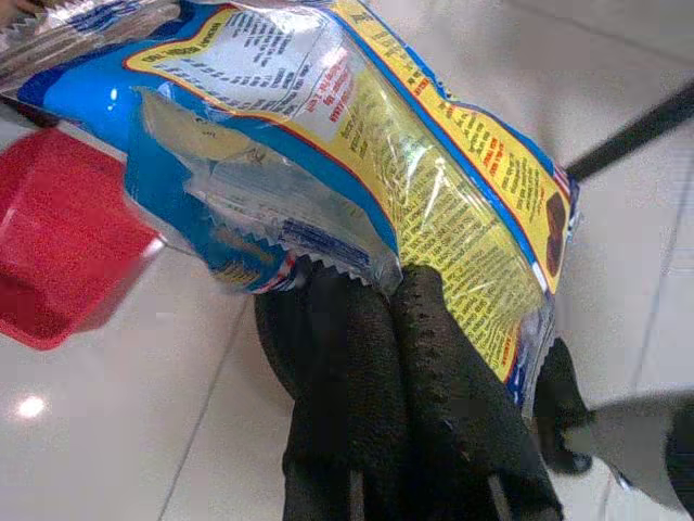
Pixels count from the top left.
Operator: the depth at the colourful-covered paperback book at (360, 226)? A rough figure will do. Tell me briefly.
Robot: I can't tell, because I don't see any colourful-covered paperback book.
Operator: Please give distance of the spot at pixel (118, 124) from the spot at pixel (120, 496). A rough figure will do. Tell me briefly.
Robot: Straight-line distance, the spot at pixel (118, 124) to the spot at pixel (120, 496): 68cm.
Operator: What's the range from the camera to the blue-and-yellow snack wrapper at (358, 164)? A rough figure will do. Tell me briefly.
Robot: The distance from the camera to the blue-and-yellow snack wrapper at (358, 164) is 11cm.
